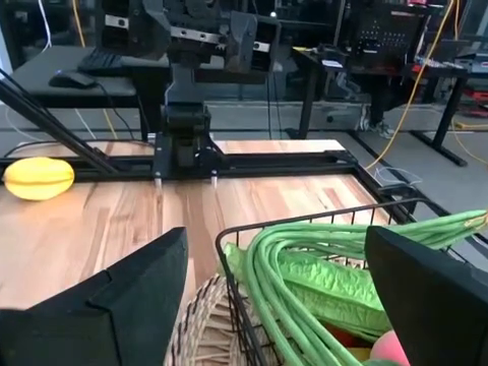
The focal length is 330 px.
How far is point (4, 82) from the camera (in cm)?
49.9
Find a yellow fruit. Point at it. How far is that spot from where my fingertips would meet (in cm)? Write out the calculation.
Where the fingertips would meet: at (282, 238), depth ≈ 10.9 cm
Yellow fruit: at (39, 178), depth ≈ 52.1 cm
Forward = object depth - fingertip depth = 52.1 - 10.9 = 41.2 cm
Right of the fingertips ≈ -34.7 cm
Down from the fingertips ≈ -2.4 cm
Distance = sqrt(forward^2 + right^2 + down^2) = sqrt(41.2^2 + (-34.7)^2 + (-2.4)^2) = 53.9 cm
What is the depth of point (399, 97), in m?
2.66
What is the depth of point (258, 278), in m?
0.28
